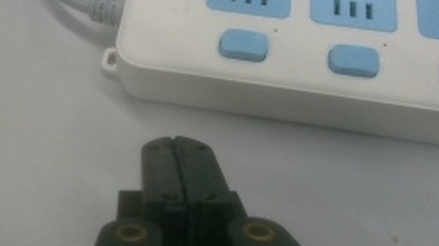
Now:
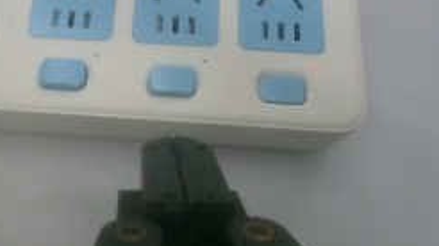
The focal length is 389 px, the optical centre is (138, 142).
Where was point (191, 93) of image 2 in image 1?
[374, 74]
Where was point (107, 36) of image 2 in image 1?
[286, 14]
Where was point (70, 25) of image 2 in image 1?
[248, 2]
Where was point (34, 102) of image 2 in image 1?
[216, 69]
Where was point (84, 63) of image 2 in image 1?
[264, 37]
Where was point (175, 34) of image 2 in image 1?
[353, 18]
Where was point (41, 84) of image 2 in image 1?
[222, 53]
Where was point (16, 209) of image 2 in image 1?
hidden
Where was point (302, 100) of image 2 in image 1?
out of view
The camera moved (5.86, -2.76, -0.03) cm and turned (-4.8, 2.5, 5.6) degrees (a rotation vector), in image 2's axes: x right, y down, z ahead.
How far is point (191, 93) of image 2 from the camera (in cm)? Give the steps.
Match in image 1: (374, 74)
Lens distortion: small
With the camera's turn undone = (374, 74) rotated by (4.8, -2.5, -5.6) degrees = (347, 20)
Parallax in x = 347 − 191 = 156 px
Pixels from centre = 347 − 138 = 209 px
Depth = (focal length × move right − pixels from centre × move ahead) ÷ parallax = (389 × 5.86 − 209 × (-0.03)) ÷ 156 = (2279.54 − (-6.27)) ÷ 156 = 2285.81 ÷ 156 = 14.7 cm
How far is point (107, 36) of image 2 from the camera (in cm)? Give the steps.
Match in image 1: (286, 14)
Lens distortion: small
With the camera's turn undone = (286, 14) rotated by (4.8, -2.5, -5.6) degrees = (256, -34)
Parallax in x = 256 − 107 = 149 px
Pixels from centre = 256 − 138 = 118 px
Depth = (focal length × move right − pixels from centre × move ahead) ÷ parallax = (389 × 5.86 − 118 × (-0.03)) ÷ 149 = (2279.54 − (-3.54)) ÷ 149 = 2283.08 ÷ 149 = 15.3 cm
